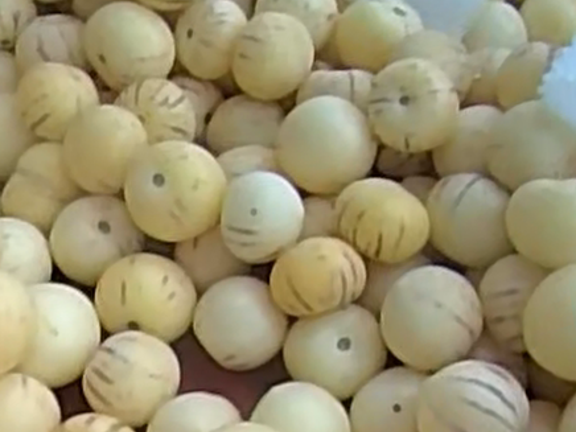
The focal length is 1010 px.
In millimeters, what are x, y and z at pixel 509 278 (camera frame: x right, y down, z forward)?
(106, 30, 482)

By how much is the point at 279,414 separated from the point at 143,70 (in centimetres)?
21.8

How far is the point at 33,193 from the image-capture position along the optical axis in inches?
22.00

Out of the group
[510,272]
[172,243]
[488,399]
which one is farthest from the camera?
[172,243]

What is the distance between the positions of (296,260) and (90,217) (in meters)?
0.12

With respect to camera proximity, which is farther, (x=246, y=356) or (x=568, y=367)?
(x=246, y=356)

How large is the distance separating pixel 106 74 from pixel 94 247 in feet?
0.39

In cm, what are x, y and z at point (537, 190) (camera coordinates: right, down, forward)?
(11.9, -1.2, 47.6)

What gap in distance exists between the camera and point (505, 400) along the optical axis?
17.22 inches

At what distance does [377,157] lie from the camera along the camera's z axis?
1.828 feet

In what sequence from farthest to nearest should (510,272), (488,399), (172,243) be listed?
(172,243) > (510,272) > (488,399)

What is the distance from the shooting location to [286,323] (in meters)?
0.51

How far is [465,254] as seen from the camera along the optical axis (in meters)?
0.51

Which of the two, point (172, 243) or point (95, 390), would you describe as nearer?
point (95, 390)

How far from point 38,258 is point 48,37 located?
146 millimetres

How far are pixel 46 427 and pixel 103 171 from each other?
14.2 cm

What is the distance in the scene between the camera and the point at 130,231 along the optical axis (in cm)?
55.1

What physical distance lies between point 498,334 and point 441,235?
58 mm

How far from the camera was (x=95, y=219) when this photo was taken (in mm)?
541

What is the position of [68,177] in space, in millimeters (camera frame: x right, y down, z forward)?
(-121, -21, 557)

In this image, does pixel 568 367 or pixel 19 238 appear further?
pixel 19 238

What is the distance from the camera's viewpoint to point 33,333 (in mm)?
470

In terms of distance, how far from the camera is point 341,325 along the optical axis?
50.4 centimetres
